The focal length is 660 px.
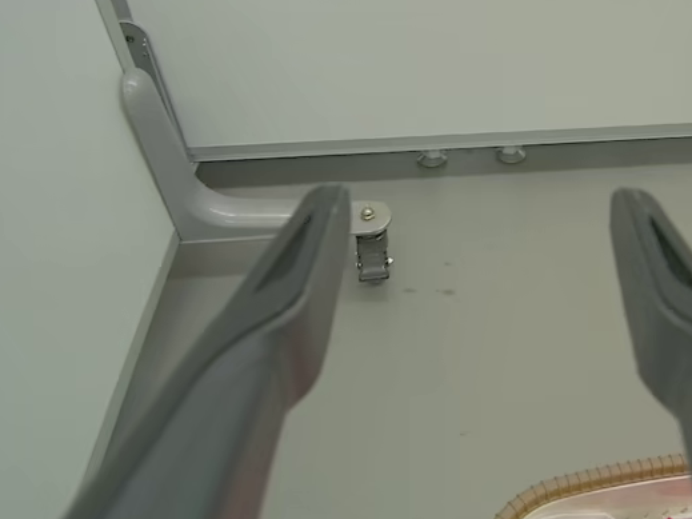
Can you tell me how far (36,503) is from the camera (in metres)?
0.449

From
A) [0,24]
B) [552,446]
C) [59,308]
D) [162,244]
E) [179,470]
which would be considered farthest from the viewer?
[162,244]

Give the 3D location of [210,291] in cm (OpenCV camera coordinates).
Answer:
(-13.8, 3.1, 72.6)

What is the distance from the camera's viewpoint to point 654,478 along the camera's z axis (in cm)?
39.0

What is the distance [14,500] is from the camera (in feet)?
1.400

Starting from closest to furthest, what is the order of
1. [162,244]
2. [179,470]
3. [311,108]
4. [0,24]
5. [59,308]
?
1. [179,470]
2. [0,24]
3. [59,308]
4. [162,244]
5. [311,108]

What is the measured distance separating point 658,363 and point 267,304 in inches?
2.09

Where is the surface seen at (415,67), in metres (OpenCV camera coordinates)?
(0.072, -0.203, 0.669)

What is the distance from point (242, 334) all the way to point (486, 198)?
717 millimetres

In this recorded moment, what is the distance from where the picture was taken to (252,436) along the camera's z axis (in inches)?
3.01

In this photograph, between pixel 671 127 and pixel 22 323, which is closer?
pixel 22 323

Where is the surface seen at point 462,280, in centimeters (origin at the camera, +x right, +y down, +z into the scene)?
(12.4, 2.3, 69.4)

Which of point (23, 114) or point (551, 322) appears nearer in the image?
point (23, 114)

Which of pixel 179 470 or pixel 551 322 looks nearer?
pixel 179 470

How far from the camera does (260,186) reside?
83.1 centimetres

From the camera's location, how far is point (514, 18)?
0.620 metres

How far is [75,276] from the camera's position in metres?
0.491

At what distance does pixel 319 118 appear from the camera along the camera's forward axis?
2.379 ft

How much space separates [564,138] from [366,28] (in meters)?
0.270

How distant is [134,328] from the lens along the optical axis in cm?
58.3

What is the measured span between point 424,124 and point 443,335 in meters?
0.239

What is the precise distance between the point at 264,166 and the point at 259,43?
21.4 centimetres

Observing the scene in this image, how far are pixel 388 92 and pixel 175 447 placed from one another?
657 mm
